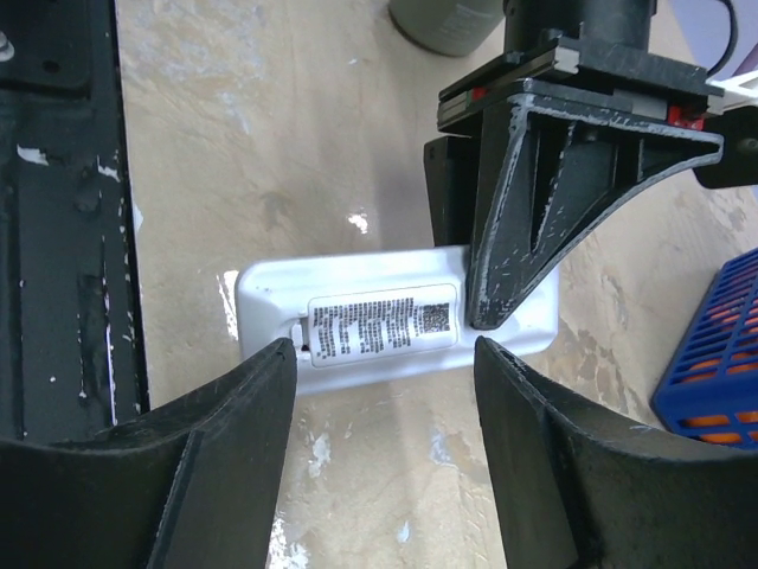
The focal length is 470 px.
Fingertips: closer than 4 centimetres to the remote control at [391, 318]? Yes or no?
yes
